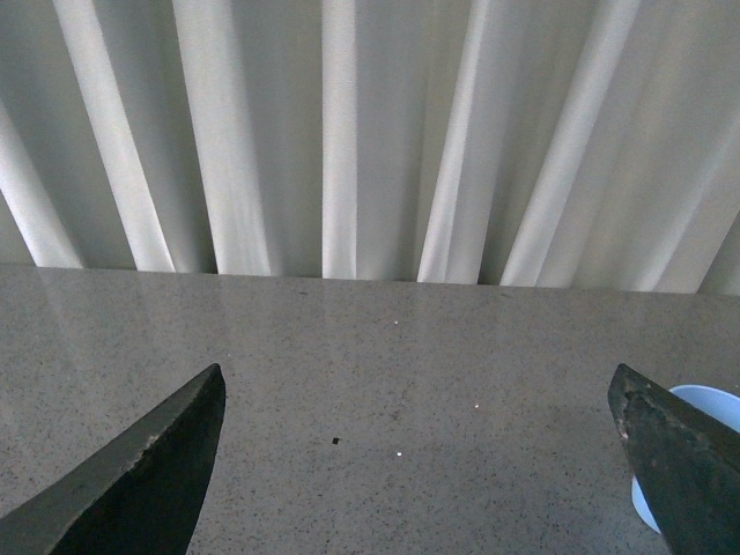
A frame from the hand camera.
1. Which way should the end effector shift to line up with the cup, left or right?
right
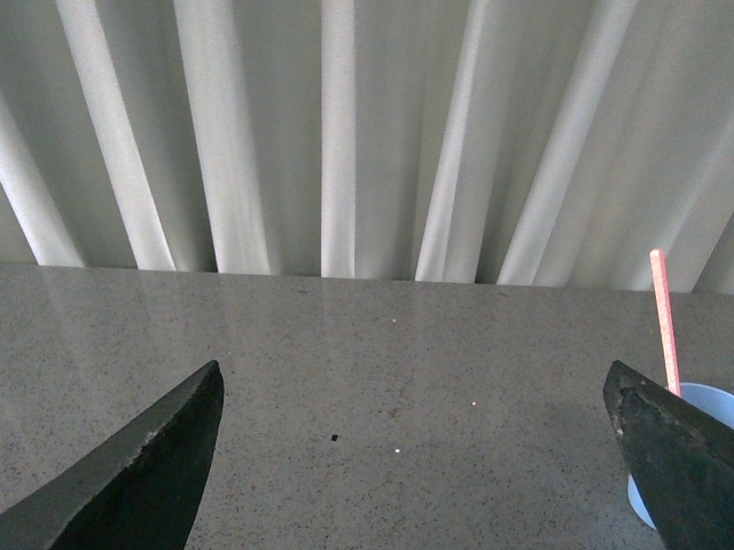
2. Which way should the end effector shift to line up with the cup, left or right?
right
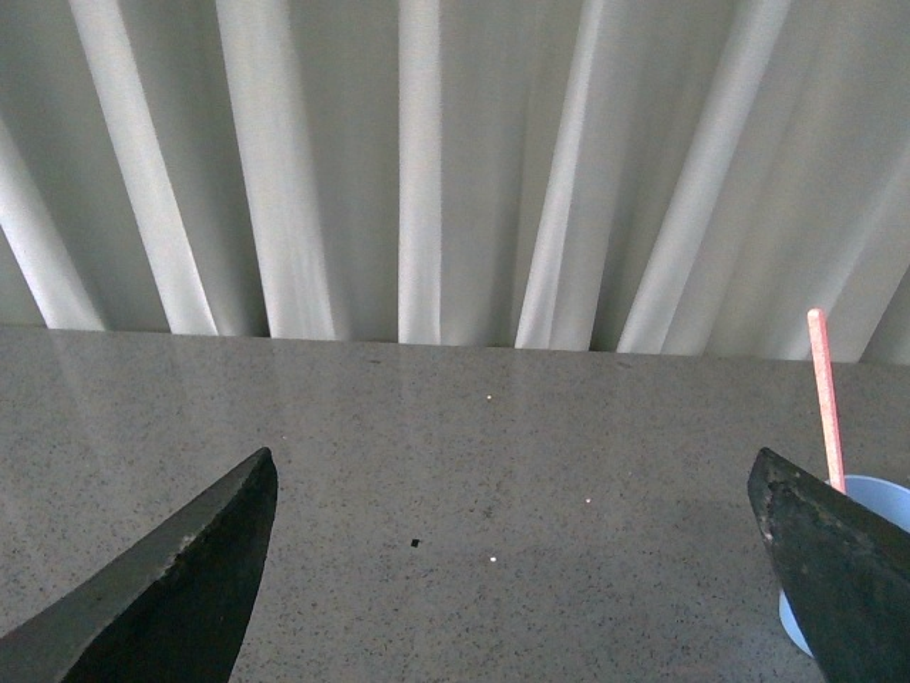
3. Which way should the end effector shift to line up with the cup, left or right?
right
